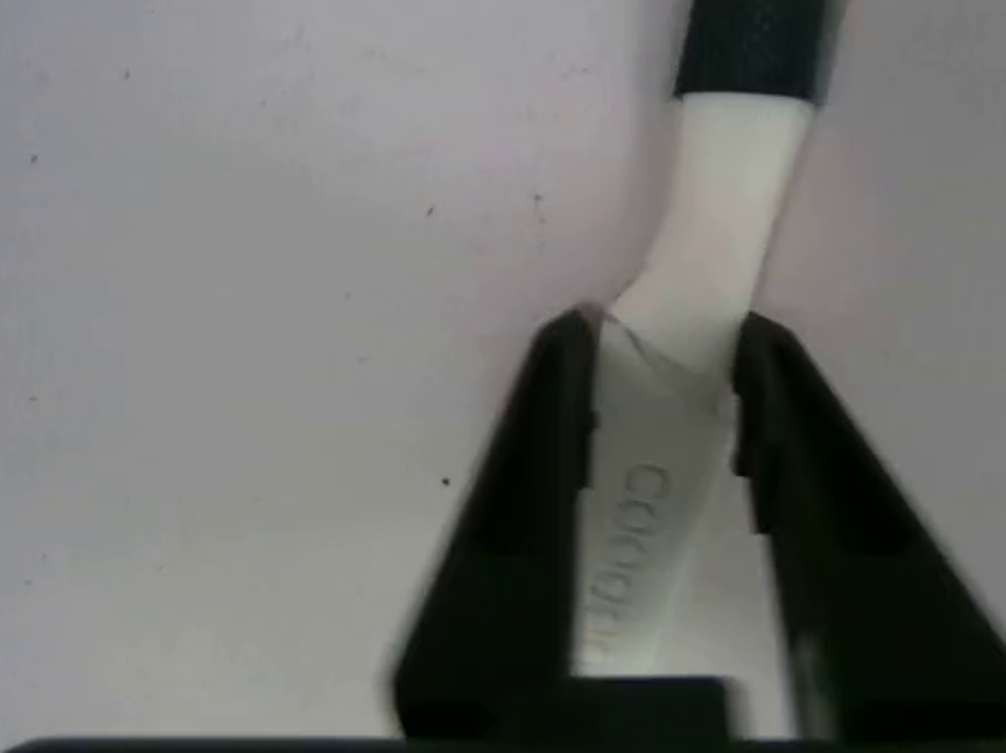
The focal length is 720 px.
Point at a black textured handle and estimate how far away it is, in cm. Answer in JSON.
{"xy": [763, 29], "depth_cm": 11.4}
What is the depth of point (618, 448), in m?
0.13
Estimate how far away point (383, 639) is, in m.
0.15
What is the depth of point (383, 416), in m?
0.14
